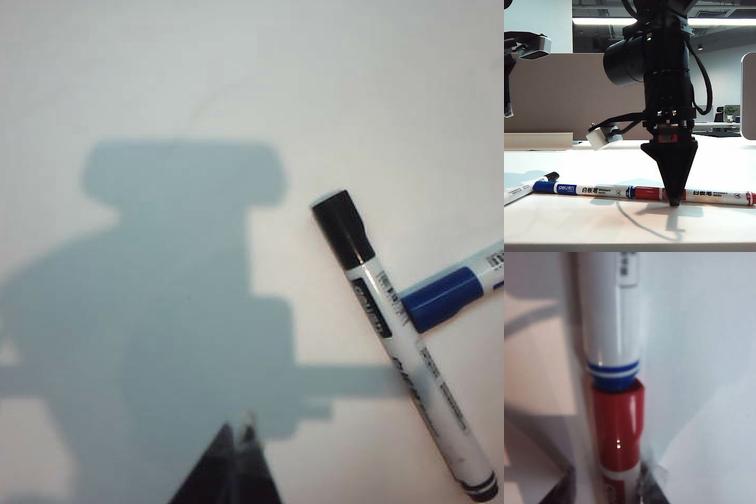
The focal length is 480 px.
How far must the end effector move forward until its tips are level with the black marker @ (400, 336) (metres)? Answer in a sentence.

Along where the gripper points, the separation between its tips and the black marker @ (400, 336) is 0.091 m.

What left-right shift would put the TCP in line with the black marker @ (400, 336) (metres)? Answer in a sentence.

The off-center distance of the black marker @ (400, 336) from the gripper centerline is 0.057 m to the right.

